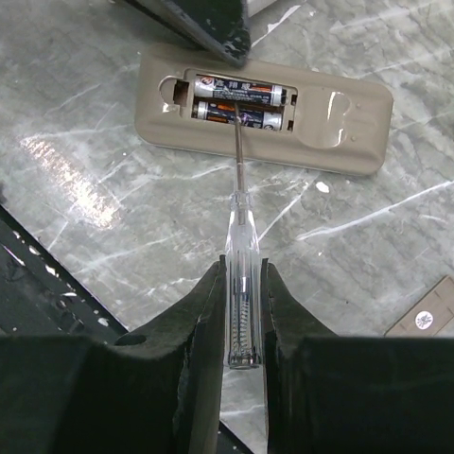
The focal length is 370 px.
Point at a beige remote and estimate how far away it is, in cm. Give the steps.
Position in the image: (346, 132)
Edge pixels: (138, 91), (388, 133)
Size in the image = √((388 − 138)² + (133 − 91)²) = 254 px
Real size ≈ 13.3 cm
Depth = focal length × real size ÷ size in the image = 370 × 13.3 ÷ 254 = 19.4 cm
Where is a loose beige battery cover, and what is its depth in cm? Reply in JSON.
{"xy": [429, 307], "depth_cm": 22.5}
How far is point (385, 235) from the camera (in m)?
0.22
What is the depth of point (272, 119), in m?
0.19
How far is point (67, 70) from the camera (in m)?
0.19
